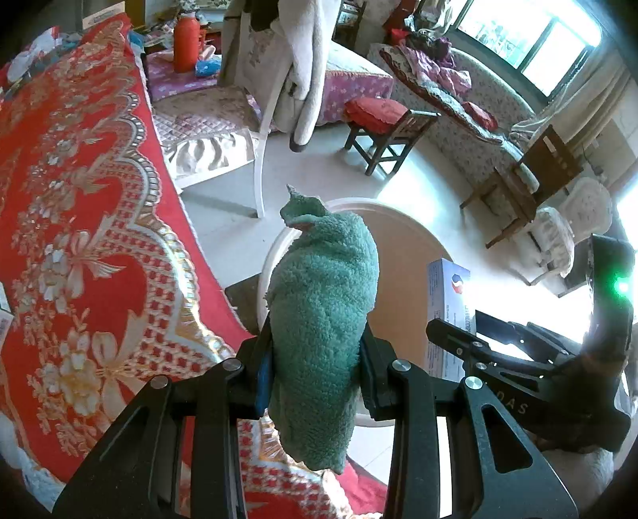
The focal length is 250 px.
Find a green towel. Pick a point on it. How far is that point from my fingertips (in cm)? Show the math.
Where the fingertips would meet: pixel (315, 325), depth ≈ 13.1 cm
Green towel: pixel (322, 292), depth ≈ 9.1 cm
Ahead = object depth - fingertip depth = 9.1 - 13.1 = -4.0 cm
Right of the fingertips ≈ 0.3 cm
Down from the fingertips ≈ -2.3 cm
Total distance = sqrt(ahead^2 + right^2 + down^2) = sqrt((-4.0)^2 + 0.3^2 + (-2.3)^2) = 4.6 cm
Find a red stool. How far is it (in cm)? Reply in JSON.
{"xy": [386, 121], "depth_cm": 106.3}
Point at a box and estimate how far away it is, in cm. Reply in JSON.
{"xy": [448, 280], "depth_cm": 18.2}
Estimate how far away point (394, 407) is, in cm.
6.5
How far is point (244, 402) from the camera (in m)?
0.064
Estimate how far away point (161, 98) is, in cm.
70.2
